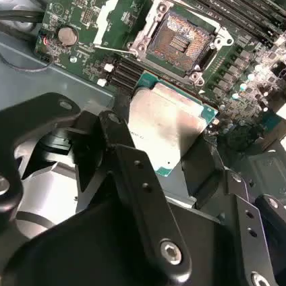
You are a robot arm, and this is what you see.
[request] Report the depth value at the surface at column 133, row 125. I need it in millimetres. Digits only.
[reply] 144
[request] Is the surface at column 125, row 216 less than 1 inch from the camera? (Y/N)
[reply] N
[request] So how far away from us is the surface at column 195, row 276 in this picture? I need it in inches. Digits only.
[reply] 2.7
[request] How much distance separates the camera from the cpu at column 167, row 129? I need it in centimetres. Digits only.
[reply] 14.5
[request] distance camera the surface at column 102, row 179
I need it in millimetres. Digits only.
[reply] 96
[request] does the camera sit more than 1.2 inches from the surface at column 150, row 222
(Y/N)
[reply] Y
